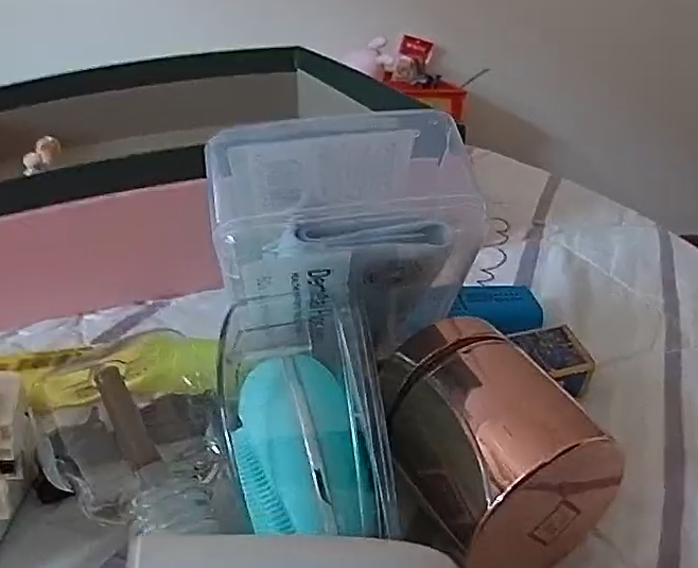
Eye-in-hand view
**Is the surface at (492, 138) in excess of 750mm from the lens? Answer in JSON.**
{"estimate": true}

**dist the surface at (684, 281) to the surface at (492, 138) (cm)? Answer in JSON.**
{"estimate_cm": 147.0}

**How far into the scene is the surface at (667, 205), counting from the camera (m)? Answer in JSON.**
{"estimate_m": 2.001}

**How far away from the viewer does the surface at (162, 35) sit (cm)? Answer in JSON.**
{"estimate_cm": 129.7}

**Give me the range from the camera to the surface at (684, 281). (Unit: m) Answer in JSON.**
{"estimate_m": 0.282}

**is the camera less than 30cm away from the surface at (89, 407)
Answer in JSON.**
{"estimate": true}

